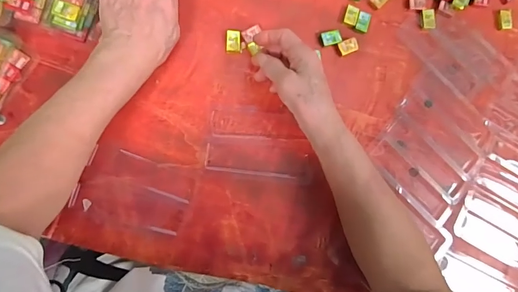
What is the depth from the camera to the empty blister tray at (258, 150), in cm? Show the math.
Edges: (208, 136), (311, 152)
Real size across the line of sight ≈ 12.7 cm
Apparent size = √((311 - 208)² + (152 - 136)²) = 104 px
Focal length ≈ 360 px
Distance = focal length × real size / apparent size = 360 × 12.7 / 104 = 44.0 cm
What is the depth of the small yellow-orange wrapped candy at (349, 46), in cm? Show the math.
Edges: (338, 50), (357, 41)
Real size across the line of sight ≈ 2.6 cm
Apparent size = √((357 - 338)² + (50 - 41)²) = 21 px
Distance = focal length × real size / apparent size = 360 × 2.6 / 21 = 44.6 cm
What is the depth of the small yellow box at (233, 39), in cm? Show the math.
Edges: (233, 30), (233, 52)
Real size across the line of sight ≈ 2.7 cm
Apparent size = 52 - 30 = 22 px
Distance = focal length × real size / apparent size = 360 × 2.7 / 22 = 44.2 cm
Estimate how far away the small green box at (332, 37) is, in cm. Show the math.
Edges: (321, 40), (340, 35)
Real size across the line of sight ≈ 2.7 cm
Apparent size = √((340 - 321)² + (40 - 35)²) = 20 px
Distance = focal length × real size / apparent size = 360 × 2.7 / 20 = 48.6 cm
